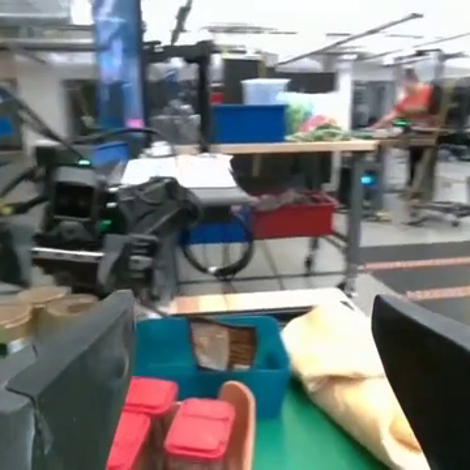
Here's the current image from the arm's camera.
Input: I'm curious how wide the dark packet is.
Output: 7.5 centimetres.
